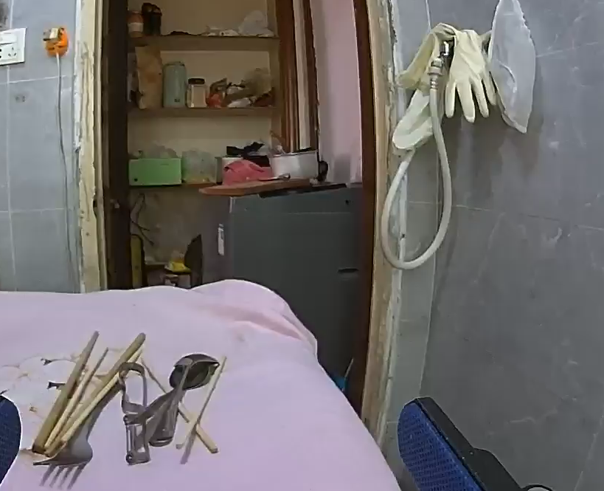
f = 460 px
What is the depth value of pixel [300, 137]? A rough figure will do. 88 in.
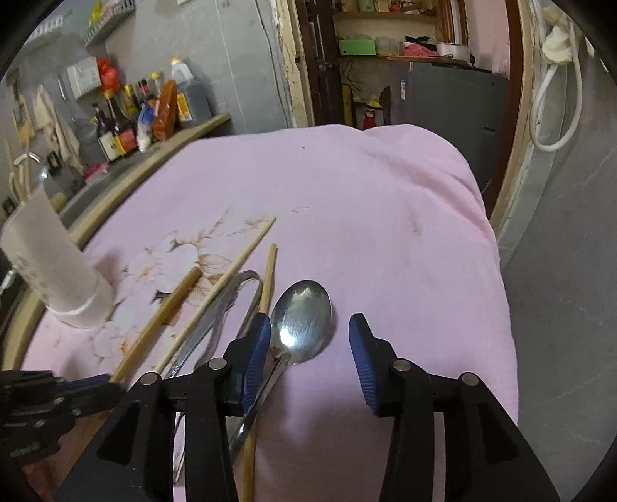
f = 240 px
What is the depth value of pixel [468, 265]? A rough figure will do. 5 in.
